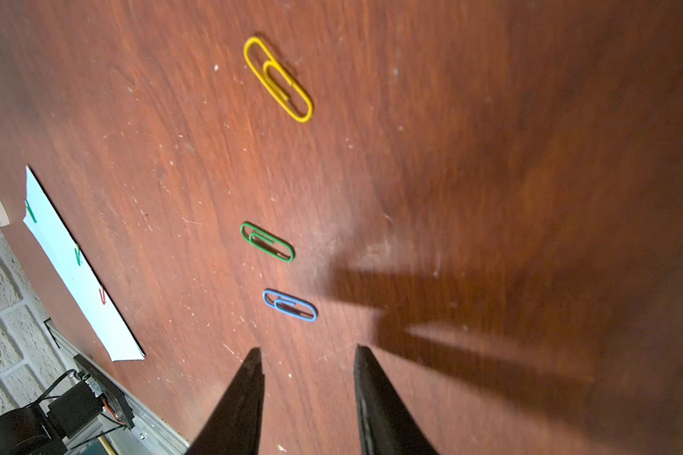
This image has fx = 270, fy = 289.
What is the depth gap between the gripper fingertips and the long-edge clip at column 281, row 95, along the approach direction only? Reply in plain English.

Along the gripper's pointing direction, the long-edge clip at column 281, row 95 lies ahead of the fingertips by 27 millimetres.

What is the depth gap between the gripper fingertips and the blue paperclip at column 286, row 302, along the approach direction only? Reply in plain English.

Along the gripper's pointing direction, the blue paperclip at column 286, row 302 lies ahead of the fingertips by 25 millimetres.

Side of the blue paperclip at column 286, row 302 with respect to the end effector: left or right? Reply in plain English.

The blue paperclip at column 286, row 302 is positioned to the gripper's left.

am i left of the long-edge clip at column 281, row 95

No.

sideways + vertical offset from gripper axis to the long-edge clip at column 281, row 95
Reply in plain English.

The in-plane displacement from the gripper axis to the long-edge clip at column 281, row 95 amounts to 10 millimetres to the left and 80 millimetres up.

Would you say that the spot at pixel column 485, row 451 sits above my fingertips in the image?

No.

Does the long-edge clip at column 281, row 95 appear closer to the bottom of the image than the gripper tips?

No.

